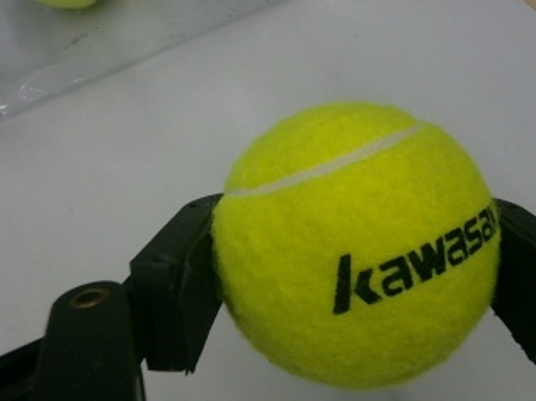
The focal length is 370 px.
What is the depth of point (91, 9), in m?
0.236
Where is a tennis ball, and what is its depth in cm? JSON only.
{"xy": [356, 231], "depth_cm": 6.6}
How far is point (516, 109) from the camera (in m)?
0.211
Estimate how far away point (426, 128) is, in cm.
7.7
